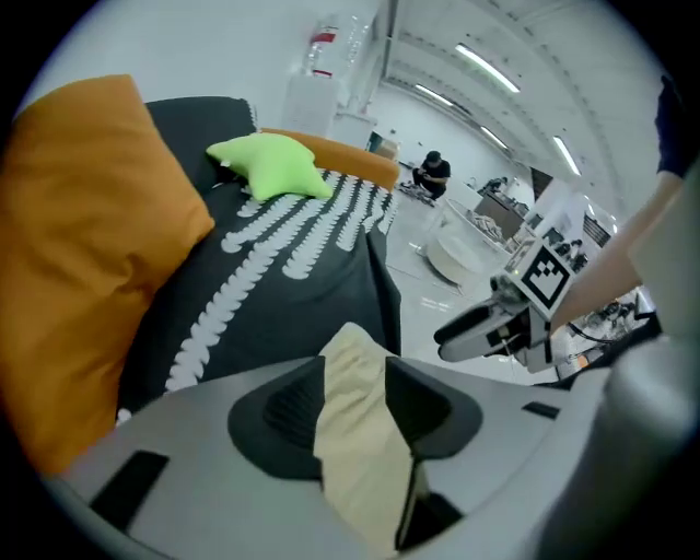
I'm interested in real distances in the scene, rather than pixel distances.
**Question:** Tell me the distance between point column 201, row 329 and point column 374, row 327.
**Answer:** Looks like 25.5 cm.

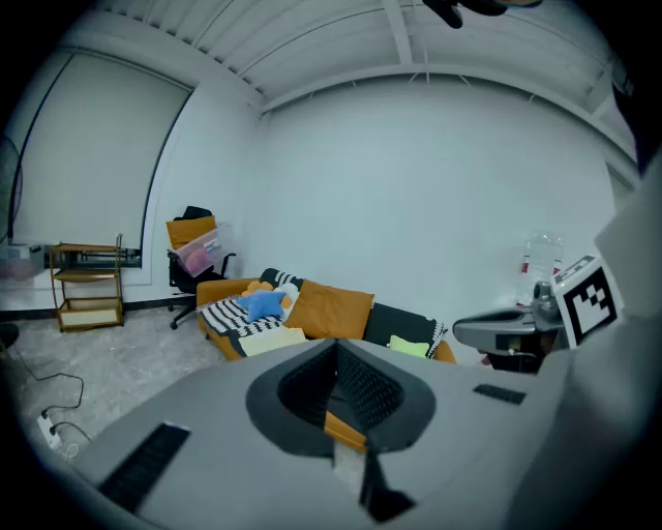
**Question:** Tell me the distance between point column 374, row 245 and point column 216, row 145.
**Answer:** Looks like 211.9 cm.

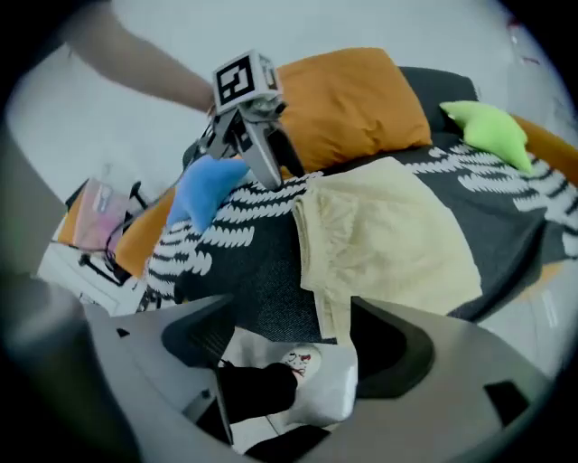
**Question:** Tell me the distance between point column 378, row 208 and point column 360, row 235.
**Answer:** Looks like 4.3 cm.

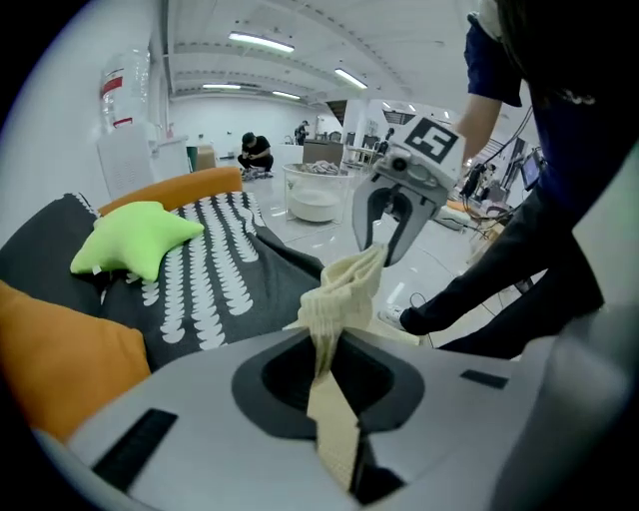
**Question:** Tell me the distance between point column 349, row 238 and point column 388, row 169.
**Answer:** Looks like 107.2 cm.

